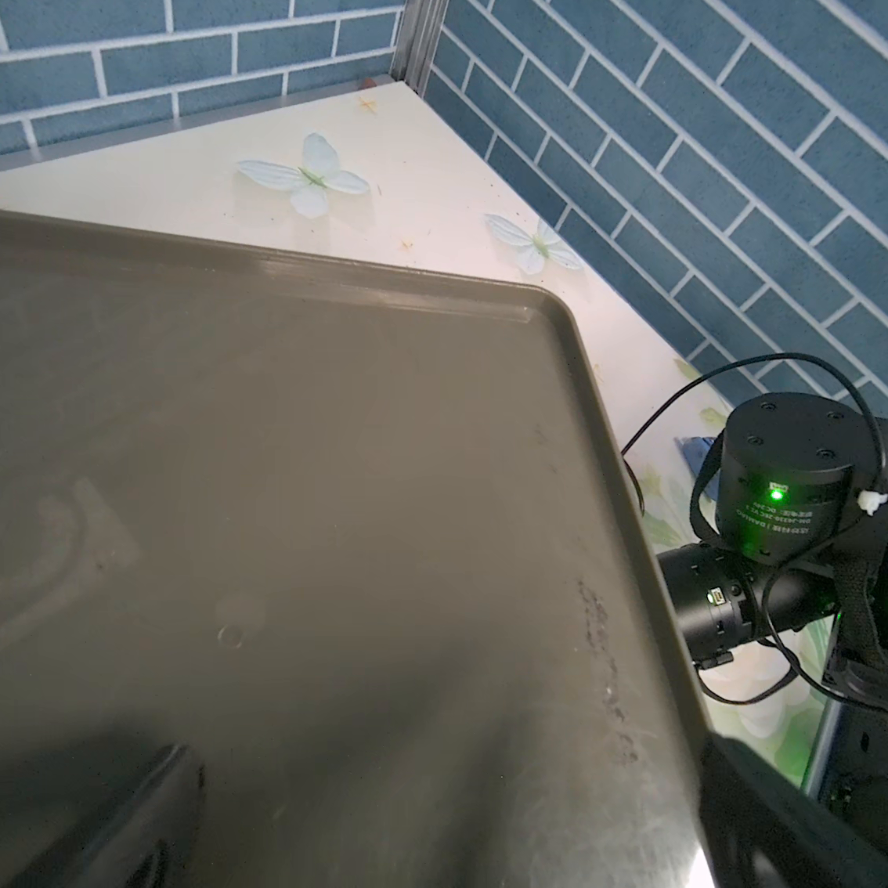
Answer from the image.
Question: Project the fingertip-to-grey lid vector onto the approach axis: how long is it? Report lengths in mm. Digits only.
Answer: 39

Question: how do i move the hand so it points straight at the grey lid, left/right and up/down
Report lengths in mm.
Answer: left: 70; up: 28

